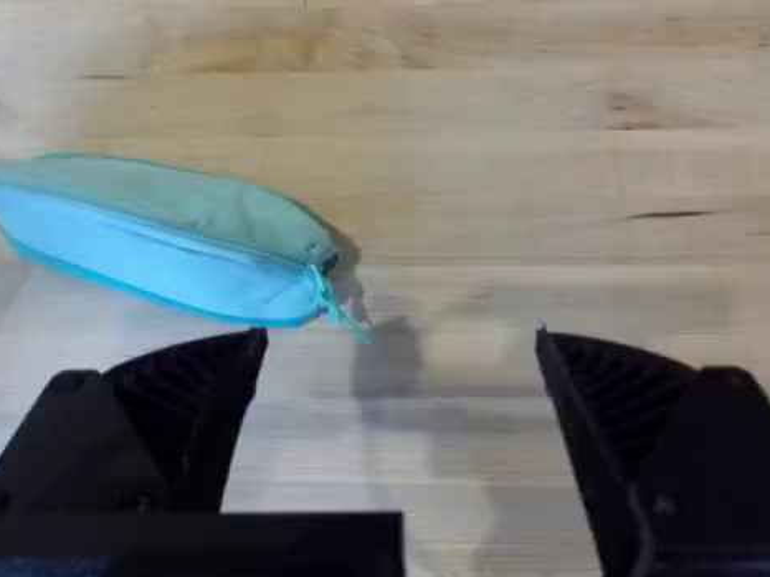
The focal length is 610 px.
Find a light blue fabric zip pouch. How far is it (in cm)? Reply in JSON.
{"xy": [184, 237], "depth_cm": 32.5}
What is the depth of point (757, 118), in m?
0.404
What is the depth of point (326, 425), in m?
0.407
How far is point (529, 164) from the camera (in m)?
0.411
